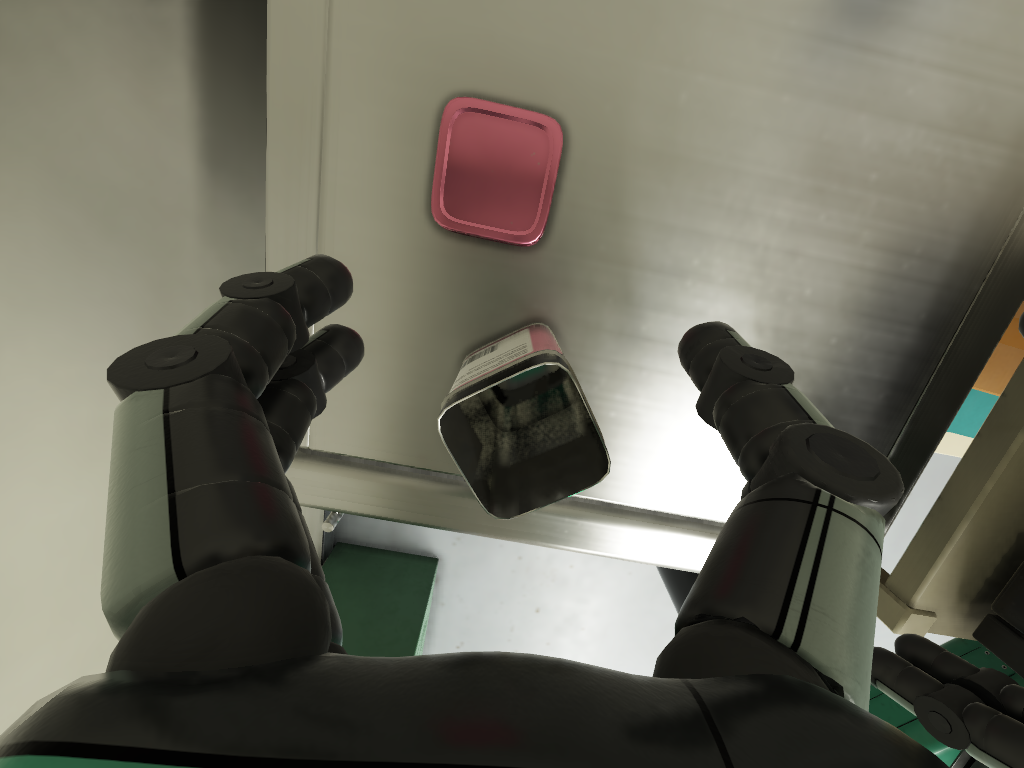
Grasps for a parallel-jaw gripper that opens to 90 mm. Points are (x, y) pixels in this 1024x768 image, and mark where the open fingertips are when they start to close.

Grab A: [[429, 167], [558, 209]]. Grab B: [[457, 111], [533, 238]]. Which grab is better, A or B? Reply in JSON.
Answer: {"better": "A", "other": "too_narrow"}

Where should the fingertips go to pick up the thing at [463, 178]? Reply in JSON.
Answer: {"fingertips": [[428, 163], [562, 192]]}

